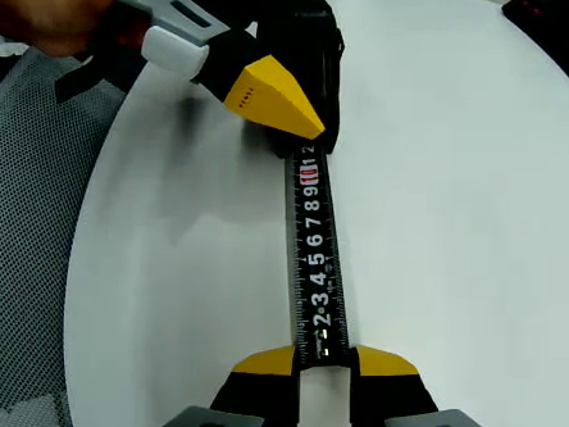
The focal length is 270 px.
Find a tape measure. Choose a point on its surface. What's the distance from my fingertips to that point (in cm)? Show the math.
Where the fingertips would meet: pixel (333, 337), depth: about 12.5 cm
Tape measure: pixel (321, 331), depth: about 11.0 cm
Ahead = object depth - fingertip depth = 11.0 - 12.5 = -1.5 cm
Right of the fingertips: about -0.6 cm
Down from the fingertips: about -1.1 cm
Total distance = sqrt(ahead^2 + right^2 + down^2) = sqrt((-1.5)^2 + (-0.6)^2 + (-1.1)^2) = 2.0 cm
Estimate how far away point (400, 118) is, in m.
0.184
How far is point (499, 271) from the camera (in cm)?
13.8
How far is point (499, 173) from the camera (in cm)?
16.5
